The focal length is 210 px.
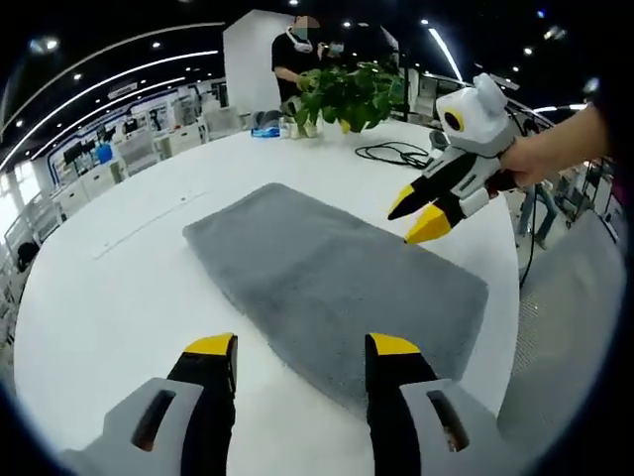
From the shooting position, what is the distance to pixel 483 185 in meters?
0.142

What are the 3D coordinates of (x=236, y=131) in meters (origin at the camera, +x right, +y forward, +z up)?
(-0.983, 2.390, 1.456)

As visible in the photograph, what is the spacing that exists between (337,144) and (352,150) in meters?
0.080

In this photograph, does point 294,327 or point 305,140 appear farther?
point 305,140

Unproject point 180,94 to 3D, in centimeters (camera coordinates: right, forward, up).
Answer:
(-382.0, 415.9, 432.1)

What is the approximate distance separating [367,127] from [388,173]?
0.318m

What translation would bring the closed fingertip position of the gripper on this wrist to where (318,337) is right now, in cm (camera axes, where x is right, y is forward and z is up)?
(0.9, 4.3, -3.1)

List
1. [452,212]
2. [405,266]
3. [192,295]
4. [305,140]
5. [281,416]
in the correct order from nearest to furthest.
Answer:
[281,416]
[452,212]
[192,295]
[405,266]
[305,140]

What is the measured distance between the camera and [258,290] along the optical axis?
0.208 meters

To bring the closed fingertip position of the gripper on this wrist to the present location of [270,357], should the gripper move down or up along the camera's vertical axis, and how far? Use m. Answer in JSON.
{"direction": "down", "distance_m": 0.045}

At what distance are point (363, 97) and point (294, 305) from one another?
596 mm

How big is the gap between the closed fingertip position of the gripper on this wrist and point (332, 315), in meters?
0.066

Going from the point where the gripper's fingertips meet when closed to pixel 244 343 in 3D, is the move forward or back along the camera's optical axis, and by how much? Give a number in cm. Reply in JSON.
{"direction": "forward", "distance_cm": 3.8}

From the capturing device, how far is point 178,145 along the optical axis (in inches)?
77.72

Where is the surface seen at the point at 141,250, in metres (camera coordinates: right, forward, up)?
(-0.277, 0.262, -0.014)

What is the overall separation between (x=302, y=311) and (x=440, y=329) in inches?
5.21

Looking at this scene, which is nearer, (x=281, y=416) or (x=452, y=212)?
(x=281, y=416)

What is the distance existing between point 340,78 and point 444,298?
622mm

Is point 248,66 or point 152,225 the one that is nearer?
point 152,225

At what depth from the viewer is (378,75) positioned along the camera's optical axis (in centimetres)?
49.8

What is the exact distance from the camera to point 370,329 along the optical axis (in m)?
0.169

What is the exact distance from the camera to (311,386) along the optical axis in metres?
0.134

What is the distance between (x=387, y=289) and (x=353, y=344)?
0.230 ft

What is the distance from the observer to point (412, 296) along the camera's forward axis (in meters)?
0.190

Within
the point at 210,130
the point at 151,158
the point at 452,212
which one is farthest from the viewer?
the point at 210,130

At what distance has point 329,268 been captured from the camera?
0.230 meters

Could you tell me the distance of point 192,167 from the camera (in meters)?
0.565
